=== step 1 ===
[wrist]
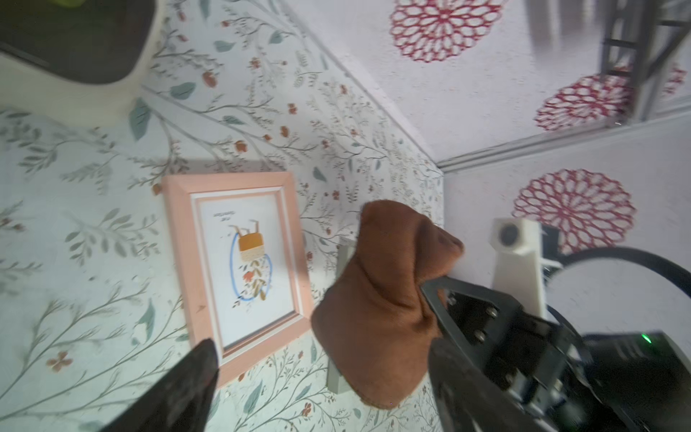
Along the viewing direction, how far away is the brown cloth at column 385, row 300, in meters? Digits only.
0.189

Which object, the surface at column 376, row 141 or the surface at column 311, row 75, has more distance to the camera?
surface at column 376, row 141

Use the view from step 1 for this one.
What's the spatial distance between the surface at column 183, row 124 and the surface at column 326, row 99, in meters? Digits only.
0.223

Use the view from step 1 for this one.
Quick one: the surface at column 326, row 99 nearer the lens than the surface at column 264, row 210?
no

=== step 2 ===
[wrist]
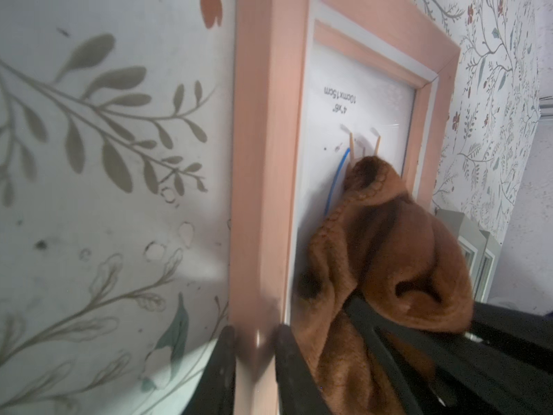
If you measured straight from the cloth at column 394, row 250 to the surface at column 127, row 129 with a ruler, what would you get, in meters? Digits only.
0.116

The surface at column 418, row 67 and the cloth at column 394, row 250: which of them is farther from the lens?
surface at column 418, row 67

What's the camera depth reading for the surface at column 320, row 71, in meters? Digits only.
0.101

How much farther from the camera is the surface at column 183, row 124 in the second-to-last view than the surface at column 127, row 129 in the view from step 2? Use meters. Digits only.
0.175

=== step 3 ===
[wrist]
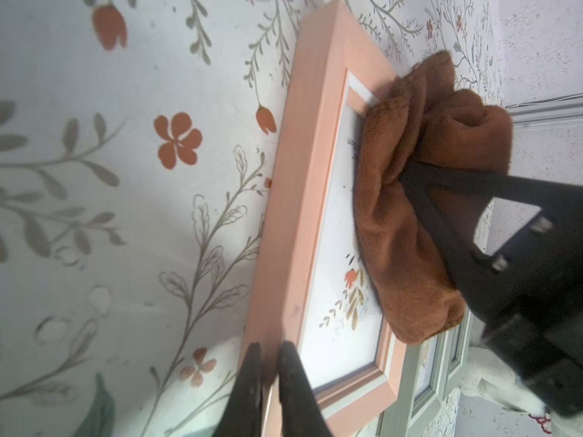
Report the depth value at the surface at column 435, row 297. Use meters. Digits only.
0.140

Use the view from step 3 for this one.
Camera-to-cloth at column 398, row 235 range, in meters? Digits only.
0.144

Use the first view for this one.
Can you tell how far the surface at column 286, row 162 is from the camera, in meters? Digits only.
0.322

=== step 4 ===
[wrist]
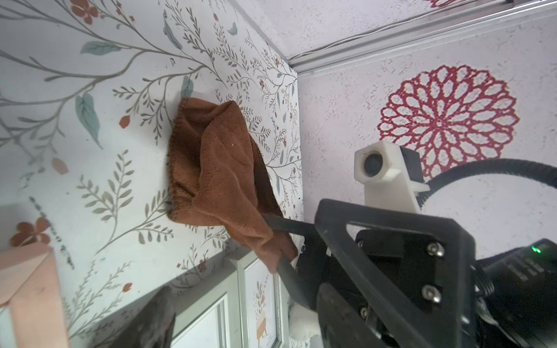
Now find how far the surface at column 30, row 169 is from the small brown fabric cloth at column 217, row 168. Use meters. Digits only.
0.107

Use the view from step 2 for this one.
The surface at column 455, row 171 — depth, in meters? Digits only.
0.267

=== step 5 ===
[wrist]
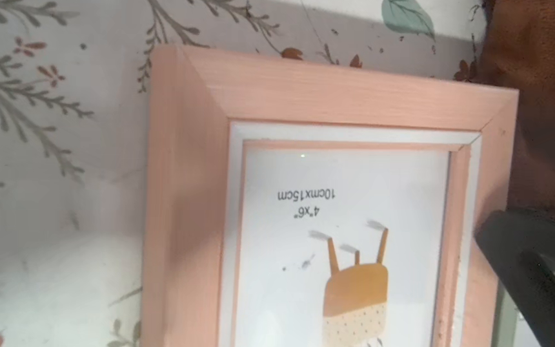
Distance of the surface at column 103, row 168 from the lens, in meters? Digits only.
0.120

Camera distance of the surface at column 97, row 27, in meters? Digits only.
0.114

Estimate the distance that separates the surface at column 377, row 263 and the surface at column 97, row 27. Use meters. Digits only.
0.117

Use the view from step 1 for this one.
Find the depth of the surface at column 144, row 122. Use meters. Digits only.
0.217

